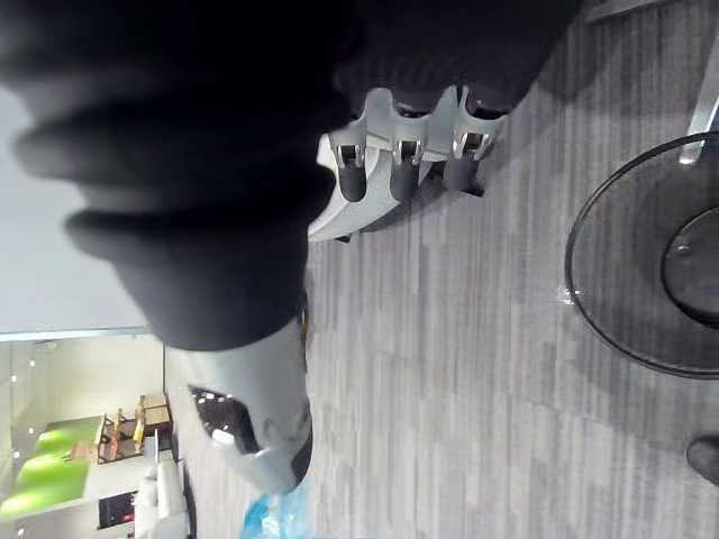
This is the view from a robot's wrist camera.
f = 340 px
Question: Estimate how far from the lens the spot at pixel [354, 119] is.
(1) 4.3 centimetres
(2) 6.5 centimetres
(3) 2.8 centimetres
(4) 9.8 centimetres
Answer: 4

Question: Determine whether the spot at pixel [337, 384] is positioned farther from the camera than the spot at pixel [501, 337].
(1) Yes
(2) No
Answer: 1

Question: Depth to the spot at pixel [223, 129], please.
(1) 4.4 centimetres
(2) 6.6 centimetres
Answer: 1

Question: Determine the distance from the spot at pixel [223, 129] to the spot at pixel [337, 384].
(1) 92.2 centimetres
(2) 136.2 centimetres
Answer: 2

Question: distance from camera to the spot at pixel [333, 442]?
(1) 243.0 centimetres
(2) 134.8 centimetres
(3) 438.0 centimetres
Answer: 2

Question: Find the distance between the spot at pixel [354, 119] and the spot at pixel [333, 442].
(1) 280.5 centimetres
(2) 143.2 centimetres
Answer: 2

